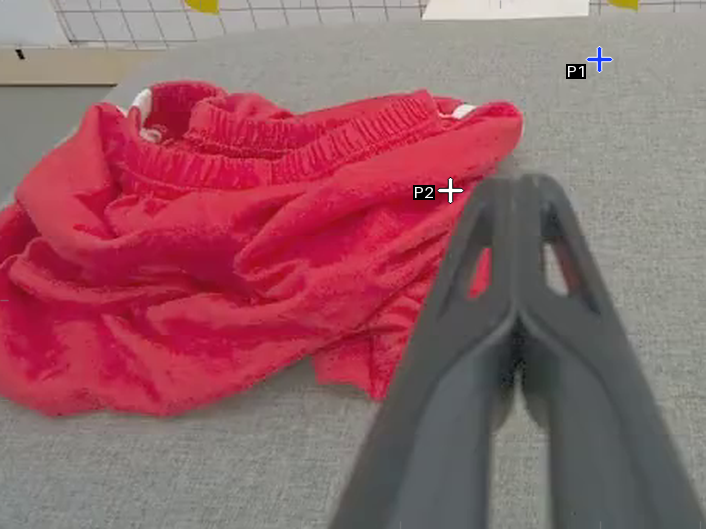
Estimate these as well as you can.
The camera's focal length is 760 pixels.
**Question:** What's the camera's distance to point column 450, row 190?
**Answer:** 11.6 inches.

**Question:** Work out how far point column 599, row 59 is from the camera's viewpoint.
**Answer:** 16.3 inches.

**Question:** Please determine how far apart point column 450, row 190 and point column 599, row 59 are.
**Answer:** 7.1 inches.

